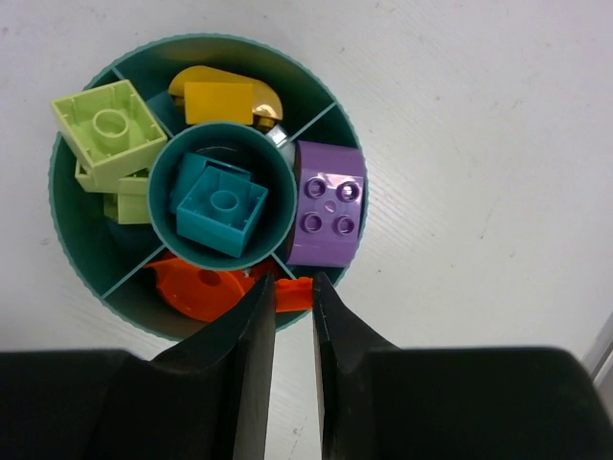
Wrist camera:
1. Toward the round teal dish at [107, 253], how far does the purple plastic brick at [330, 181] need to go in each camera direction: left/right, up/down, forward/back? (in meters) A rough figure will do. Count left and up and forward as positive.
(0.12, -0.04, 0.02)
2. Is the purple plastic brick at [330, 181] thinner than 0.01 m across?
no
